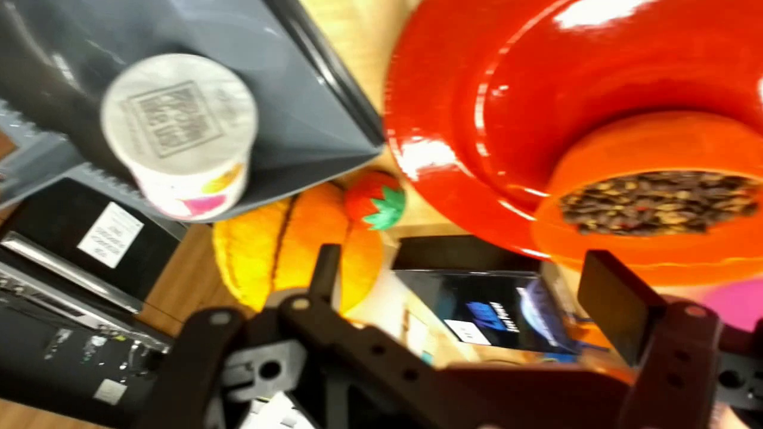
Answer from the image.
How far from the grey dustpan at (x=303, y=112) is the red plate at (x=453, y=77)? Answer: Close to 11.0 centimeters.
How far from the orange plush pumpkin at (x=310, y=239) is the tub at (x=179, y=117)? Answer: Close to 11.7 centimeters.
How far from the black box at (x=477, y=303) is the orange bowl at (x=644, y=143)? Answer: Close to 22.9 centimeters.
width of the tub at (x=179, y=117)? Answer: 8.5 centimeters, roughly.
